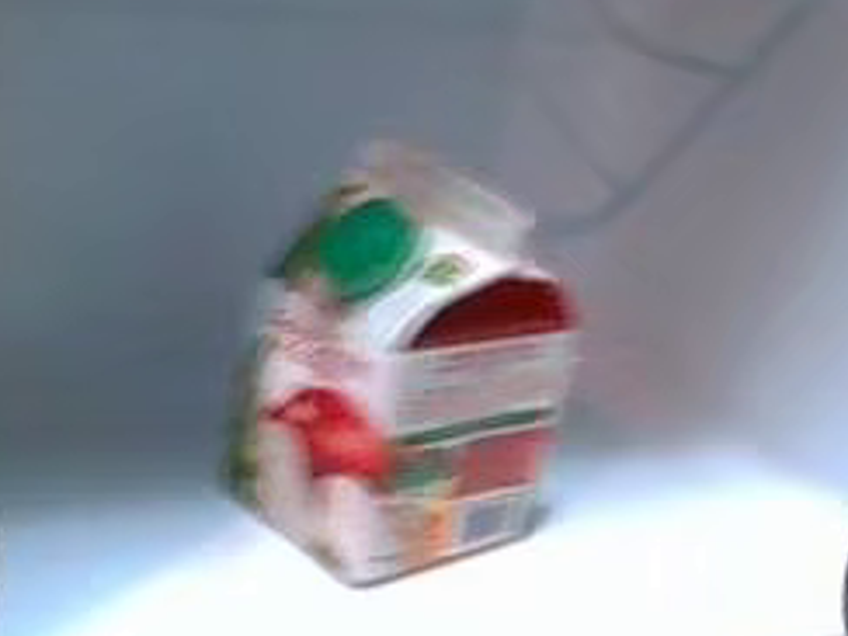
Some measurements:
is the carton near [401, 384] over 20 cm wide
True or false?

False.

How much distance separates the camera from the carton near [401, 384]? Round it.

The carton near [401, 384] lies at roughly 15 in from the camera.

